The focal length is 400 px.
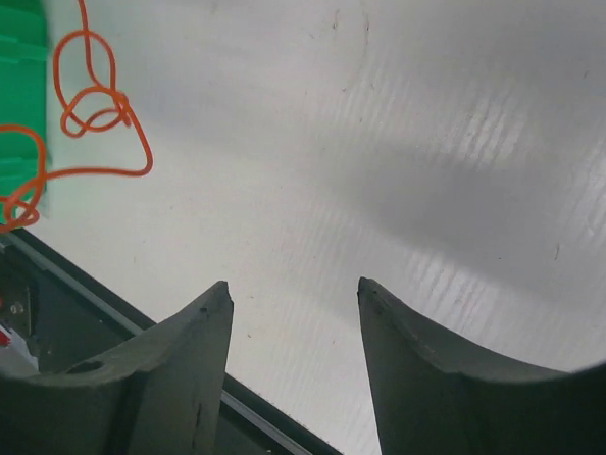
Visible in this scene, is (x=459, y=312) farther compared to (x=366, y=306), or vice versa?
(x=459, y=312)

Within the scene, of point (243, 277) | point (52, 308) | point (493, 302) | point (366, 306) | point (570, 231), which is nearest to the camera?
point (366, 306)

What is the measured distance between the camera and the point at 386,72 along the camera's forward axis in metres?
0.182

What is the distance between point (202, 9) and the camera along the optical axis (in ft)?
0.744

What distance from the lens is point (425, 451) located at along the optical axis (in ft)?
0.242

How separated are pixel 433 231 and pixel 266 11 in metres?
0.139

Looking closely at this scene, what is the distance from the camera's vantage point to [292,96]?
0.686 ft

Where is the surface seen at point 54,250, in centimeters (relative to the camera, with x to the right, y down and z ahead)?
(-23.4, 2.2, 36.9)

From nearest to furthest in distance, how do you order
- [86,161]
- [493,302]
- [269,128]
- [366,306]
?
[366,306]
[493,302]
[269,128]
[86,161]

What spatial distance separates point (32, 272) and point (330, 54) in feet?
1.235

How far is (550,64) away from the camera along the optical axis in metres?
0.151

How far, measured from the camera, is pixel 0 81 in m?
0.285

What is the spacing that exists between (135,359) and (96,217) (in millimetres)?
283

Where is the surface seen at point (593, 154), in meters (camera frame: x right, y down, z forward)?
(0.109, -0.027, 0.150)

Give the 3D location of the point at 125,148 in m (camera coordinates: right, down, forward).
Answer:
(-0.127, -0.057, 0.285)

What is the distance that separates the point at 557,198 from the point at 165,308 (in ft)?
0.857

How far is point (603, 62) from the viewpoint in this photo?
14.3 centimetres

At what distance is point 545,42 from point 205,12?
0.172 meters

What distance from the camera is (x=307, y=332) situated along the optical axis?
23.5 centimetres

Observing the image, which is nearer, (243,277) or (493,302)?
(493,302)

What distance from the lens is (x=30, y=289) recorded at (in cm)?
39.3

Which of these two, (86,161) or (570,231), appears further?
(86,161)
